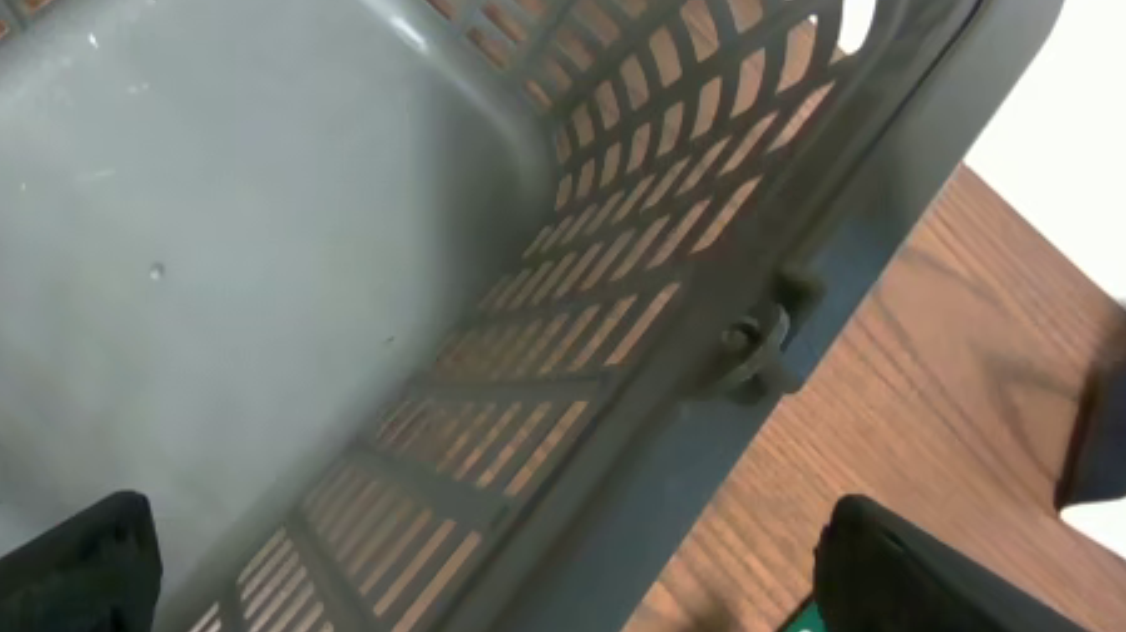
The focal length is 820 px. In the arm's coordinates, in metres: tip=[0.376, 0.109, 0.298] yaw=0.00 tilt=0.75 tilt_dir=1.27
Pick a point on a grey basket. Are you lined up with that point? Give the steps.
Grey basket: pixel (254, 226)
Going straight down, the gripper lands at: (312, 483)
Offset right in the image ≈ -0.032 m
Offset up in the image ≈ 0.114 m
Image right, in the arm's axes = (cos(yaw), sin(yaw)) = (cos(0.00), sin(0.00)) = (1.000, 0.000)
Image up, in the arm's axes = (-sin(yaw), cos(yaw)) = (0.000, 1.000)
Move = offset right × image right + offset up × image up = -0.032 × (1.000, 0.000) + 0.114 × (0.000, 1.000) = (-0.032, 0.114) m
Target = tip + move = (0.376, 0.109) + (-0.032, 0.114) = (0.344, 0.223) m
Length of the move = √((-0.032)² + 0.114²) = 0.118 m
Lined up (within 0.02 m)? 0.118 ≥ 0.02, so no
